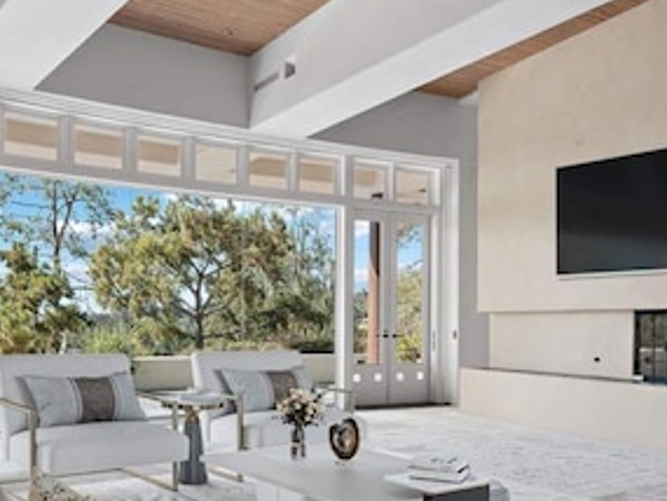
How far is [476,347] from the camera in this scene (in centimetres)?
1052

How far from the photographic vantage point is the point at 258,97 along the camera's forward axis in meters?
8.46

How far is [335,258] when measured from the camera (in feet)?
31.9

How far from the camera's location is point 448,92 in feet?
33.9

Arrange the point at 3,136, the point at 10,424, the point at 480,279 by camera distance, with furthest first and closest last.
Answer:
1. the point at 480,279
2. the point at 3,136
3. the point at 10,424

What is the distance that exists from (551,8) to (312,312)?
722 centimetres

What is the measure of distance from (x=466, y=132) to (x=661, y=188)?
3.71m

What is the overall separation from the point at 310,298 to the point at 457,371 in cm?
288

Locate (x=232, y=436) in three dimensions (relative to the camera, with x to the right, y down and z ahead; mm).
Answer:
(-716, 1320, 5504)

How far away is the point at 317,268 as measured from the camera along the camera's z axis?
12.1 meters

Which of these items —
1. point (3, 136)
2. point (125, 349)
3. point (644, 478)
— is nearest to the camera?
point (644, 478)

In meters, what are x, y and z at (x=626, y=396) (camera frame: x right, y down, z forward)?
(2.59, 1.32, 7.21)

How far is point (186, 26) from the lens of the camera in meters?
7.74

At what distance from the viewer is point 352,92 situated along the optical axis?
7.34m

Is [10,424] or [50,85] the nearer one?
[10,424]

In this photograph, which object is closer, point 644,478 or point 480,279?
point 644,478

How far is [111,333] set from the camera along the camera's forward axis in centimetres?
1107

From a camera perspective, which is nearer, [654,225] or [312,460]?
[312,460]

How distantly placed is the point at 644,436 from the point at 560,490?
7.25ft

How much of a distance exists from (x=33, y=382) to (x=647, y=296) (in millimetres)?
5351

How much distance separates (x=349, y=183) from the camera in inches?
383

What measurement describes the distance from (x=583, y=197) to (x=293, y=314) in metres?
5.20

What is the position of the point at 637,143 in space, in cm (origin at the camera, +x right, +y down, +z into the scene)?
(272, -93, 754)
